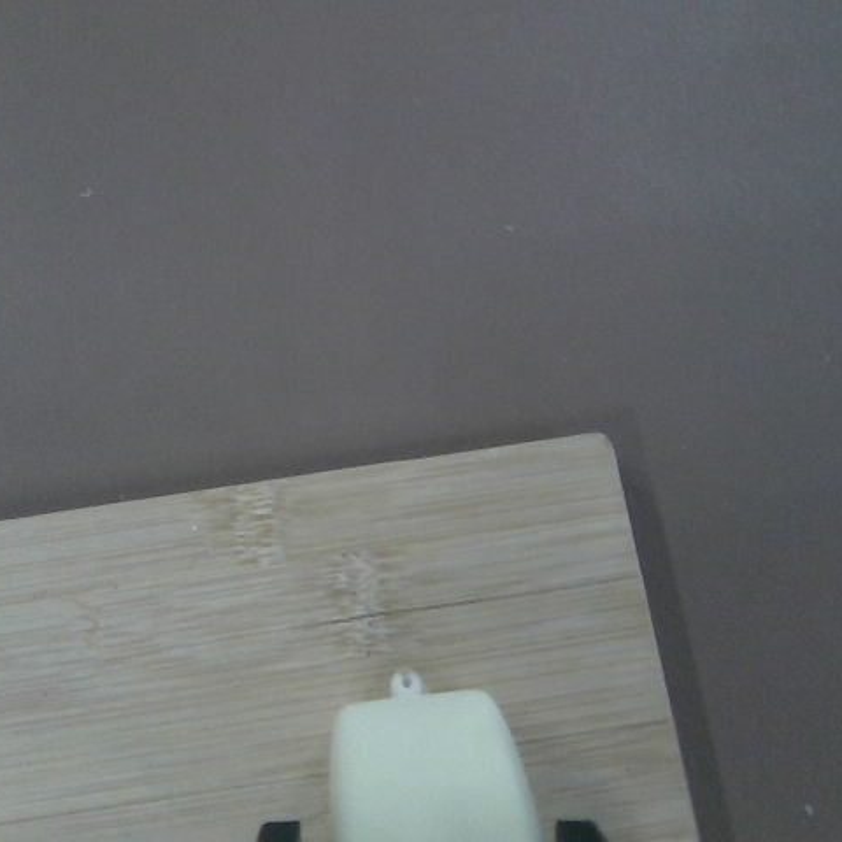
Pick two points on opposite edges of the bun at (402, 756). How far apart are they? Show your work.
Real span ≈ 3.5 cm
Edges: (330, 756), (520, 756)
Span in the image = 520 - 330 = 190 px
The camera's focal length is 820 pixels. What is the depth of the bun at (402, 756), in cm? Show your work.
Depth = focal length · real span / span in the image = 820 · 3.5 / 190 = 15.1 cm
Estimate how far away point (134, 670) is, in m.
0.18
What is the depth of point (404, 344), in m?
0.21
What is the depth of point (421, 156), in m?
0.23
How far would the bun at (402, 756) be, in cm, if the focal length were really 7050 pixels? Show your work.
Depth = focal length · real span / span in the image = 7050 · 3.5 / 190 = 129.9 cm
